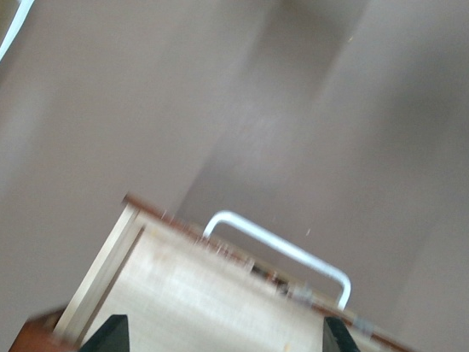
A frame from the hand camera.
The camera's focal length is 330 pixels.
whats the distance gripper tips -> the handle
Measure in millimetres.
338 millimeters
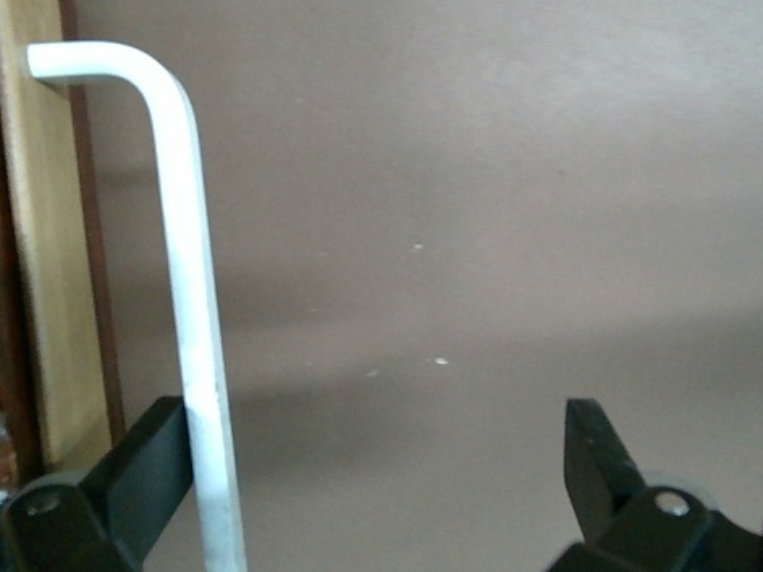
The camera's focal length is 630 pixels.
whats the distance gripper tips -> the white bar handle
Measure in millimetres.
116 millimeters
